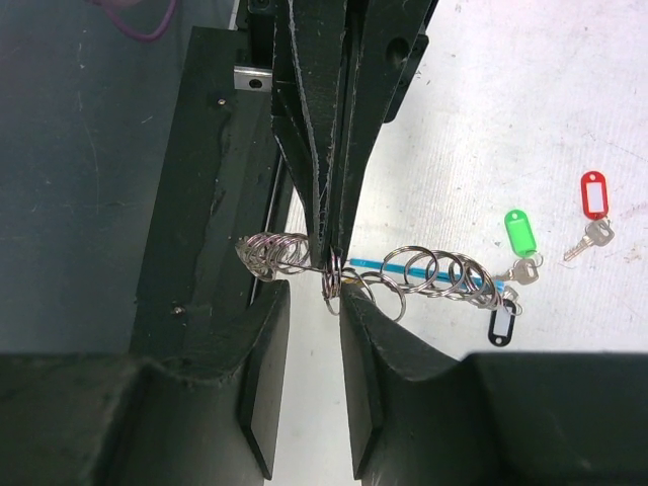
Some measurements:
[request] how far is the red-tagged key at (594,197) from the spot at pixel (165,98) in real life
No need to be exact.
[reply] My estimate is 481 millimeters.
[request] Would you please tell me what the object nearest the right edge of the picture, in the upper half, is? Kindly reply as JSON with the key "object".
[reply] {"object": "key with a red tag"}
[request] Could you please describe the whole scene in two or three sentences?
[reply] A black gripper reaches in from the bottom of the view, while another black tool-like device comes down from the top, with a chain of thin metal rings where they meet. Behind them is a white surface with a blue stick-like item and keys with red, green and black tags. A dark surface and a black strip-like structure fill the left side.
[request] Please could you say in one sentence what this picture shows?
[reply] The picture shows two black gripper-like devices meeting at a string of metal rings above a white surface, with several tagged keys lying to the right.
